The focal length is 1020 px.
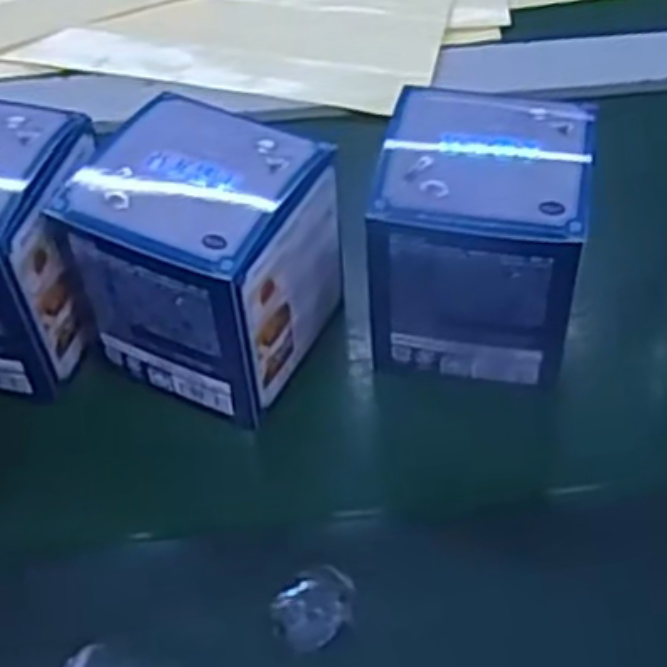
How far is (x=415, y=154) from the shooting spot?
38.6 cm

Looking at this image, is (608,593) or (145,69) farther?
(145,69)

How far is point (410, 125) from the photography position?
39.9cm

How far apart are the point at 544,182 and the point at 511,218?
0.021 meters

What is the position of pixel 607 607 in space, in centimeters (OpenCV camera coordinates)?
(10.4, 10.3, 37.9)

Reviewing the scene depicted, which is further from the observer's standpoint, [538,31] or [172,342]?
[538,31]

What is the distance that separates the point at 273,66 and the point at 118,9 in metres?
0.105

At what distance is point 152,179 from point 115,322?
0.068 m

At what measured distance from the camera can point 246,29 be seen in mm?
588

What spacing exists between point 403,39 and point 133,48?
0.497ft

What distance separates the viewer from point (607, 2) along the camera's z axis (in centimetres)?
60.0

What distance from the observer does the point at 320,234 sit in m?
0.421

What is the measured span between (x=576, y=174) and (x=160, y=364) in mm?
184

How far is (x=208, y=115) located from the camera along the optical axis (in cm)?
41.4

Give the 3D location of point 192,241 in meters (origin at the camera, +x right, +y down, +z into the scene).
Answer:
(-0.049, -0.033, 0.369)

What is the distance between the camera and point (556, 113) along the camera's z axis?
402 mm

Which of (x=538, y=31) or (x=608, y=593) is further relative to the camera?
(x=538, y=31)

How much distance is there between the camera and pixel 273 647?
0.365 m

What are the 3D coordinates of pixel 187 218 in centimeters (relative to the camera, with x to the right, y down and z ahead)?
(-5.2, -4.2, 37.3)

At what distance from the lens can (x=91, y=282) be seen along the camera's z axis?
409 mm

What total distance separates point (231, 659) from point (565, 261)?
186mm
